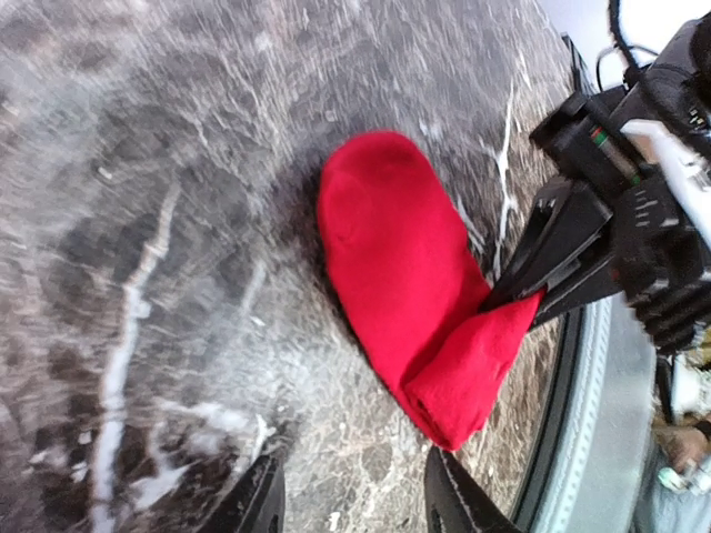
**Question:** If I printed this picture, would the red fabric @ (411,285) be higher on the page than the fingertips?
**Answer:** yes

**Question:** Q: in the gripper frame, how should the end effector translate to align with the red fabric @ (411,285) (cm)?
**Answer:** 2.3 centimetres to the right, 2.0 centimetres up

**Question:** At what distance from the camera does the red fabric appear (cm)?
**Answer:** 14.3 centimetres

